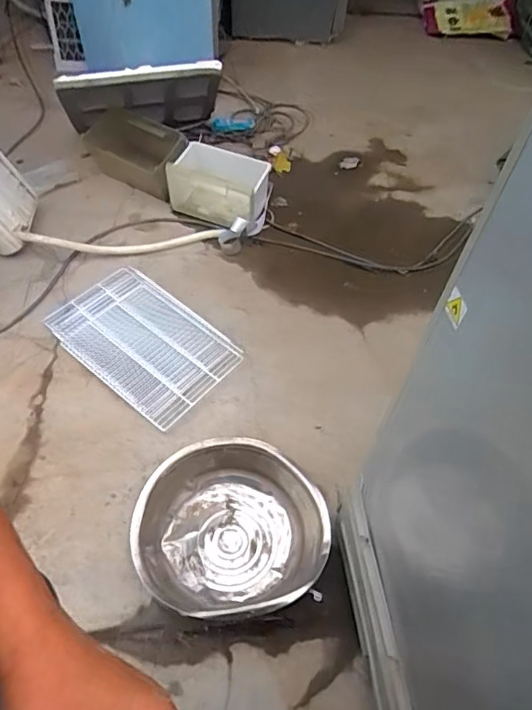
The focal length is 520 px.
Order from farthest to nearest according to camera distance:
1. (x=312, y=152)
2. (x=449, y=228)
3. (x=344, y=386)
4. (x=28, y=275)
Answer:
(x=312, y=152) > (x=449, y=228) > (x=28, y=275) > (x=344, y=386)

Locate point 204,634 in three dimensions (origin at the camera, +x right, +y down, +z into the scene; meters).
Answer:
(-0.145, 0.662, 1.222)

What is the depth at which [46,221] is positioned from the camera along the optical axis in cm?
202.5

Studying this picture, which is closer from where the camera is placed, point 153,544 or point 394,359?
point 153,544

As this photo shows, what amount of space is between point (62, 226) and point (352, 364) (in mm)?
1232

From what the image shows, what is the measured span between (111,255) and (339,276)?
87.7 cm

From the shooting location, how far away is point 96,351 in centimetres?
169.0

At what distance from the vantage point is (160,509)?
4.520 ft

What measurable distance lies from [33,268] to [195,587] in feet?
4.326

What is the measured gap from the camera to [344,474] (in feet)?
4.669

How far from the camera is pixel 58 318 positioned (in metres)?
1.780

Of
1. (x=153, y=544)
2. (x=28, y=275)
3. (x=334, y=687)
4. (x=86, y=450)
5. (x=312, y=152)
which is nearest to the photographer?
(x=334, y=687)

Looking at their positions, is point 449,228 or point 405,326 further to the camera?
point 449,228

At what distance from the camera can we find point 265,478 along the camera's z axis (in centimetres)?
140.1

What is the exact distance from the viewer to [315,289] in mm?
2027

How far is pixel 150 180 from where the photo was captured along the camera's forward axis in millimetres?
2192

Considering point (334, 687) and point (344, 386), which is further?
point (344, 386)

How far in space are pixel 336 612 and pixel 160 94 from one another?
2274mm

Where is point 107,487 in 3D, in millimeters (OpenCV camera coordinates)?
(-433, 361, 1414)

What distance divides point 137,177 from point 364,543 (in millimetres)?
1739

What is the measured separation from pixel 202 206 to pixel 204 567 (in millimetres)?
1440

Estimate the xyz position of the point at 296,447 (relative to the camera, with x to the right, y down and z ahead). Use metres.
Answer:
(0.089, 0.271, 1.519)

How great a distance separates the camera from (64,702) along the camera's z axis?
29.5 cm
